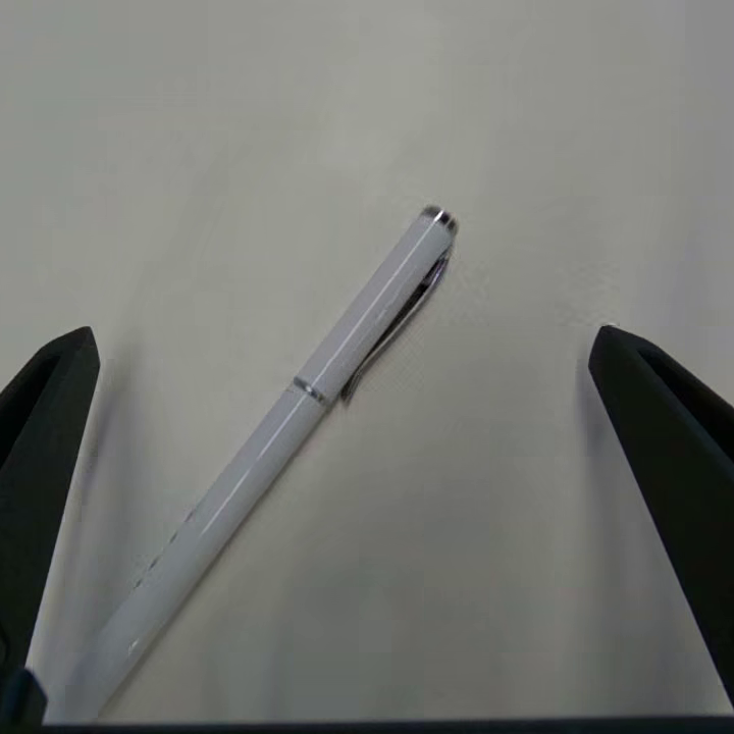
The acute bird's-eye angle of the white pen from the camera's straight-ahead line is 33°.
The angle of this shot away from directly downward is 12°.
